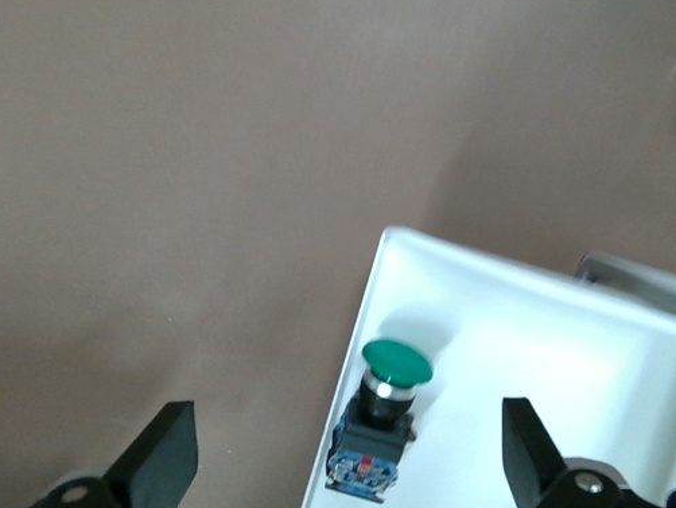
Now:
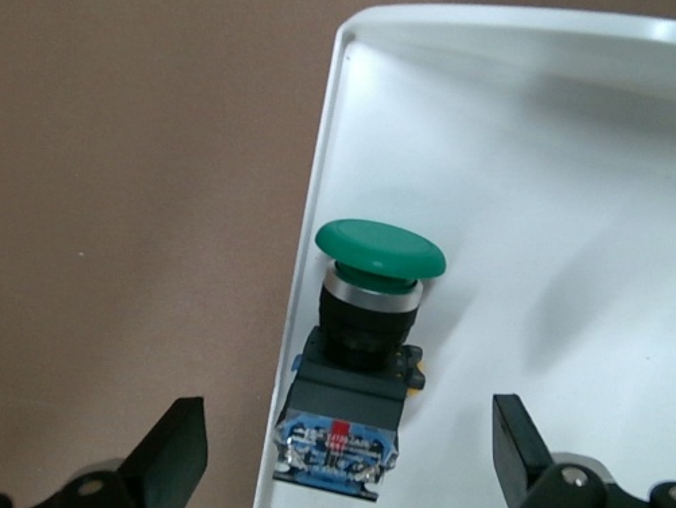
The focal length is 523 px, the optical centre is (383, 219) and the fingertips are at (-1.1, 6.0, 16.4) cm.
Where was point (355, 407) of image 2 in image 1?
[376, 449]
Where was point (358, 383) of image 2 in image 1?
[379, 435]
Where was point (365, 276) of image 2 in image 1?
[387, 378]
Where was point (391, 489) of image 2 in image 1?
[392, 497]
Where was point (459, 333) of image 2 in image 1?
[435, 407]
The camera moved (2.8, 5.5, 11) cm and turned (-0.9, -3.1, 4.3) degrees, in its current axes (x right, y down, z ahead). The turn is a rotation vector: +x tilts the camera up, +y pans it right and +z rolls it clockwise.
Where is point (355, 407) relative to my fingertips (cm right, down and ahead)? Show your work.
Match in image 1: (376, 449)
Lens distortion: small
Corrected for the turn = (376, 449) rotated by (0.9, 3.1, -4.3) degrees = (421, 438)
Parallax in x = 421 − 355 = 66 px
Pixels from centre = 421 − 383 = 38 px
Depth = (focal length × move right − pixels from centre × move ahead) ÷ parallax = (523 × 2.8 − 38 × 11) ÷ 66 = (1464.4 − 418) ÷ 66 = 1046.4 ÷ 66 = 15.9 cm
Right of the camera = (x − centre x) × depth ÷ focal length = (355 − 383) × 15.9 ÷ 523 = -0.9 cm
Down from the camera = (y − centre y) × depth ÷ focal length = (407 − 219) × 15.9 ÷ 523 = 5.7 cm
From the fingertips = (right, down, depth) − fingertips = (-0.9, 5.7, 15.9) − (-1.1, 6.0, 16.4) = (0.2, -0.3, -0.5) cm
Between the fingers? yes
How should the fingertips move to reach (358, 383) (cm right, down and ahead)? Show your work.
Match in image 1: (379, 435)
Lens distortion: small
Corrected for the turn = (379, 435) rotated by (0.9, 3.1, -4.3) degrees = (423, 424)
Parallax in x = 423 − 358 = 65 px
Pixels from centre = 423 − 383 = 40 px
Depth = (focal length × move right − pixels from centre × move ahead) ÷ parallax = (523 × 2.8 − 40 × 11) ÷ 65 = (1464.4 − 440) ÷ 65 = 1024.4 ÷ 65 = 15.8 cm
Right of the camera = (x − centre x) × depth ÷ focal length = (358 − 383) × 15.8 ÷ 523 = -0.8 cm
Down from the camera = (y − centre y) × depth ÷ focal length = (383 − 219) × 15.8 ÷ 523 = 5.0 cm
From the fingertips = (right, down, depth) − fingertips = (-0.8, 5.0, 15.8) − (-1.1, 6.0, 16.4) = (0.3, -1.0, -0.6) cm
Between the fingers? maybe
